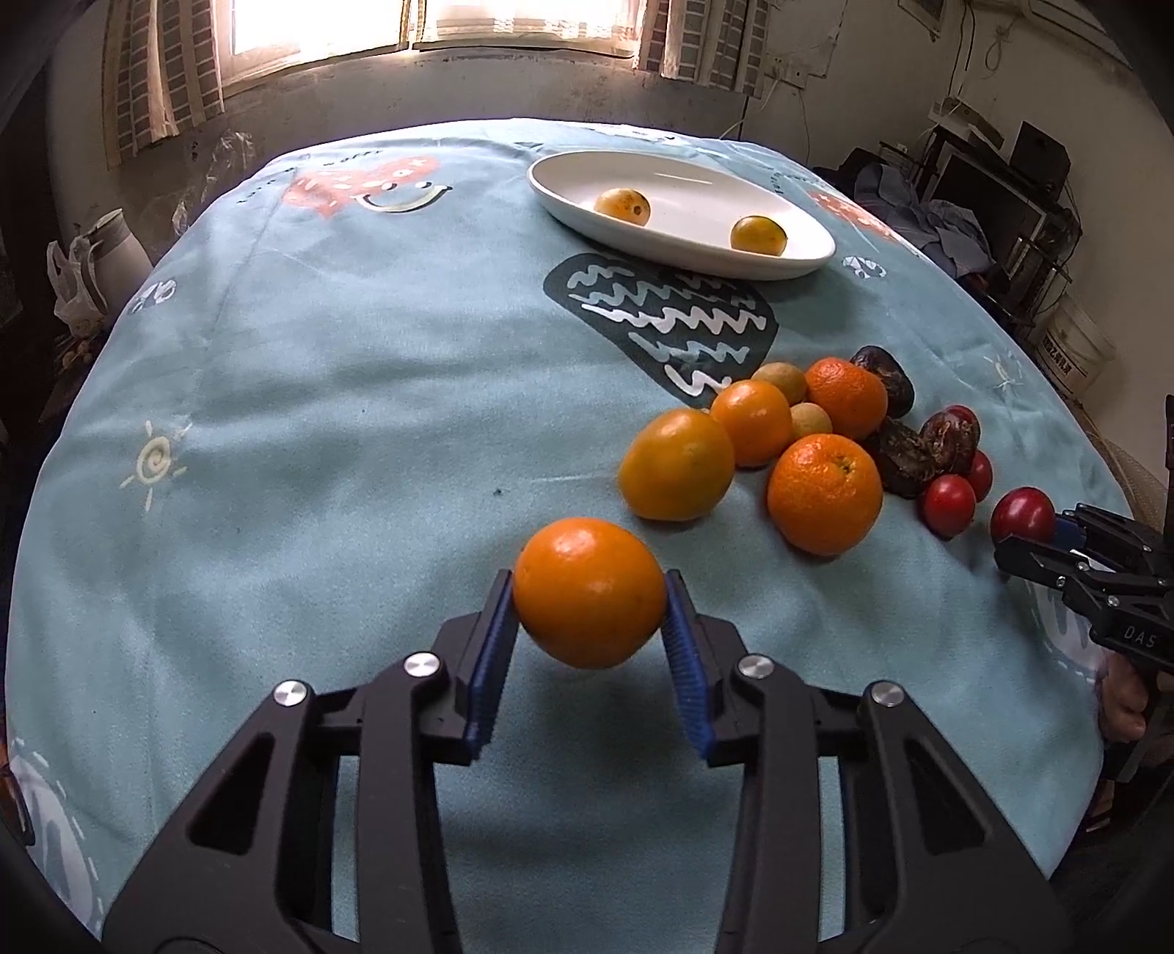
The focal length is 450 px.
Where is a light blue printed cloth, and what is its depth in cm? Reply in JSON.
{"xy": [376, 369], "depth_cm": 18.2}
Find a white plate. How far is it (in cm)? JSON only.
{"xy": [698, 203], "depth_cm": 36.4}
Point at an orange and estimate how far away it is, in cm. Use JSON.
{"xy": [588, 588], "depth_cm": 9.7}
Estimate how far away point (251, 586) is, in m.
0.118
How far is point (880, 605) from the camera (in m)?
0.148
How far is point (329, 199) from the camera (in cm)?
28.1
